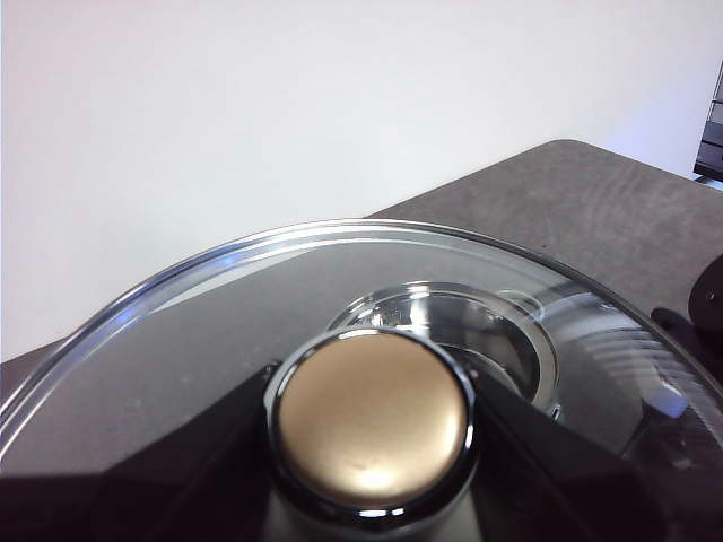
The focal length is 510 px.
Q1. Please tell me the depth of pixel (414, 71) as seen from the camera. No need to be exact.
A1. About 89 centimeters.

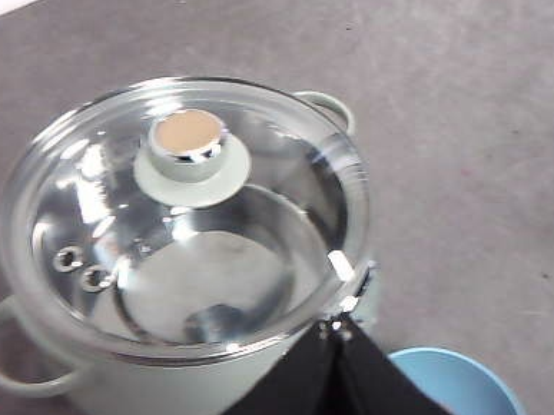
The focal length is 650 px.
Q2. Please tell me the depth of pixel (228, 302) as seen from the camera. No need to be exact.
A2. About 48 centimeters.

